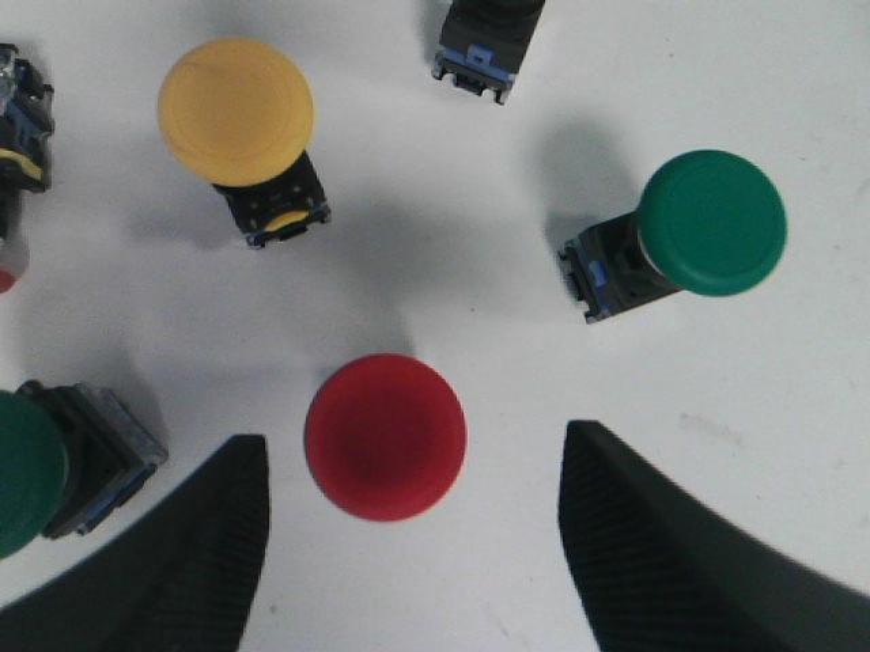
<question>Determine whether the yellow button at pixel x=234, y=105 is wider than 60 millimeters. Write 1 for yes and 0 for no.</question>
<answer>0</answer>
<question>What distance separates the yellow button at pixel x=234, y=105 from the camera (millimeters)?</question>
<answer>Approximately 173 millimeters</answer>
